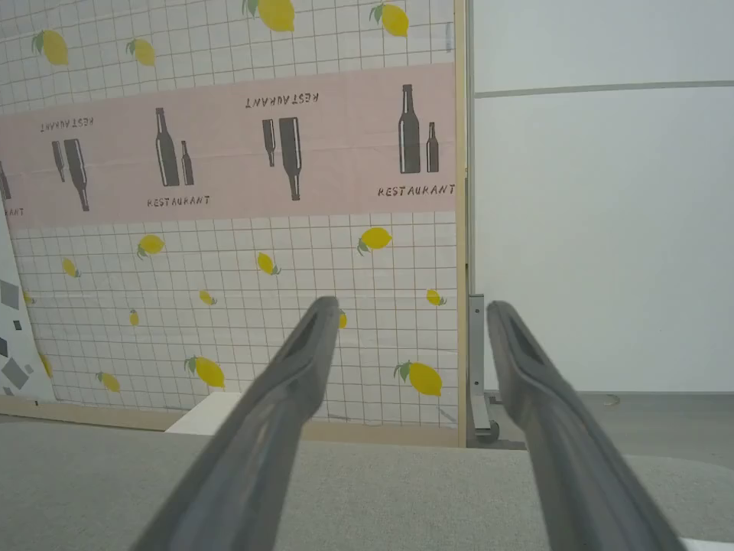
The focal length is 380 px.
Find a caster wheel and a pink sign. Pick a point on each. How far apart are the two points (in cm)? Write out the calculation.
Caster wheel: pixel (488, 437), depth ≈ 94.3 cm
Pink sign: pixel (322, 144), depth ≈ 86.6 cm
Offset in the image plane ≈ 81.1 cm
Depth offset = 94.3 - 86.6 = 7.7 cm
Total distance = √(offset in the image plane² + depth offset²) = √(81.1² + 7.7²) = 81.5 cm
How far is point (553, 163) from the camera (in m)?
0.97
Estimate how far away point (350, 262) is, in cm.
91.1
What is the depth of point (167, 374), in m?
1.07
